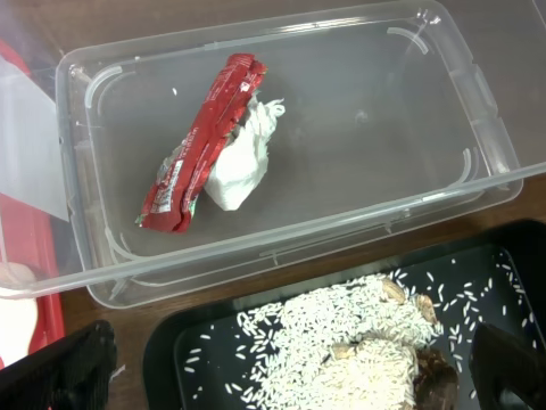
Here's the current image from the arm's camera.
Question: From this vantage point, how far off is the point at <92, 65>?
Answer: Approx. 0.27 m.

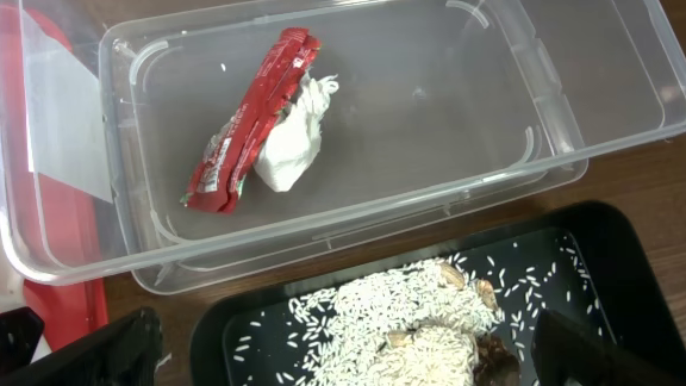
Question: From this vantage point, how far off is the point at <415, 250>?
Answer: Approx. 0.24 m.

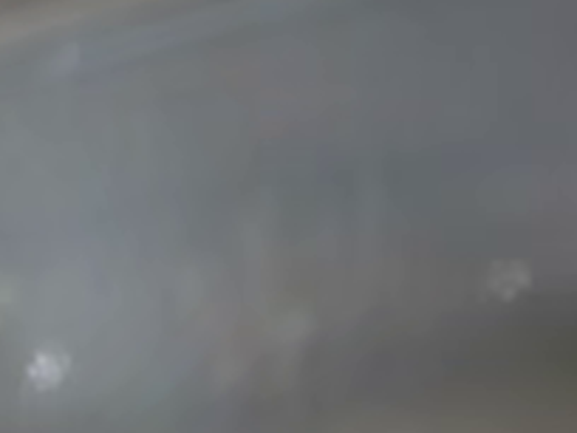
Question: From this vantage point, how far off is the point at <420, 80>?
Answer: Approx. 0.25 m.

